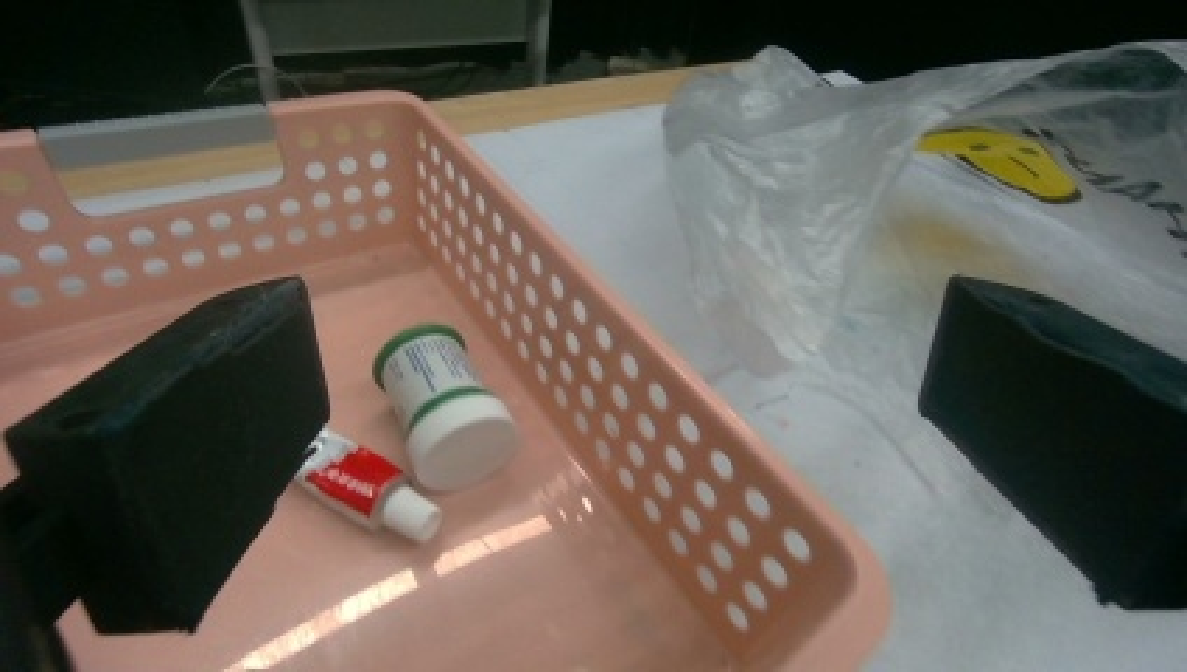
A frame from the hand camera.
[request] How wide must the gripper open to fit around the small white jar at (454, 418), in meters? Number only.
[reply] 0.033
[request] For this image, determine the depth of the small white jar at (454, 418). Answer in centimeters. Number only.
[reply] 21.1
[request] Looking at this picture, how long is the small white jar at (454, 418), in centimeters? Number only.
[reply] 6.4
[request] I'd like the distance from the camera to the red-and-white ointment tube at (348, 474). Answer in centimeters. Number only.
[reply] 21.4
